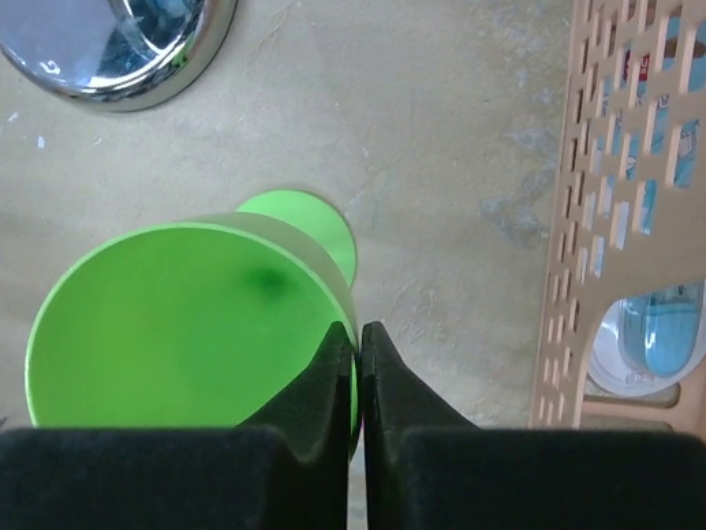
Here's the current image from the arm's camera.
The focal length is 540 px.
<question>Tell me the distance from the viewpoint to the surface at column 336, row 104. [m] Leave out the unit.</question>
<answer>0.276</answer>
<question>Tell me the distance from the viewpoint to the surface at column 122, row 227. [m] Leave out the unit.</question>
<answer>0.314</answer>
<question>Tell me the distance from the viewpoint to the surface at column 557, row 79. [m] Leave out the unit.</question>
<answer>0.253</answer>
<question>Tell me the distance from the viewpoint to the surface at column 638, row 67. [m] Leave out the unit.</question>
<answer>0.158</answer>
